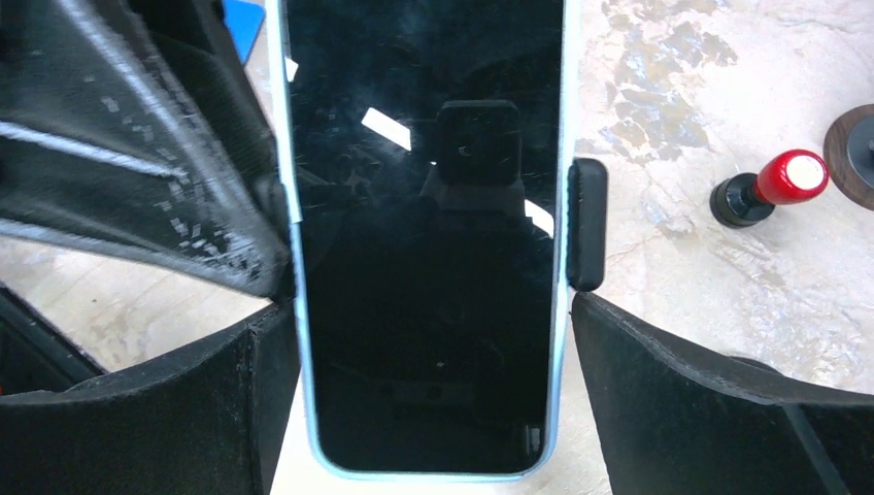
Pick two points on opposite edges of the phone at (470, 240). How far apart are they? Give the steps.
True size ≈ 7.4 cm
Edge pixels: (293, 240), (567, 240)
Size in the image = 567 − 293 = 274 px
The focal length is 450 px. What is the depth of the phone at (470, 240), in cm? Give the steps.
Depth = focal length × true size ÷ size in the image = 450 × 7.4 ÷ 274 = 12.2 cm
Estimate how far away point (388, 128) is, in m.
0.12
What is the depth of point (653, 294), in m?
0.35
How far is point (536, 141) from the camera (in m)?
0.12
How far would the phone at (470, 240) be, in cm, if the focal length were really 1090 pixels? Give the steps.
Depth = focal length × true size ÷ size in the image = 1090 × 7.4 ÷ 274 = 29.4 cm
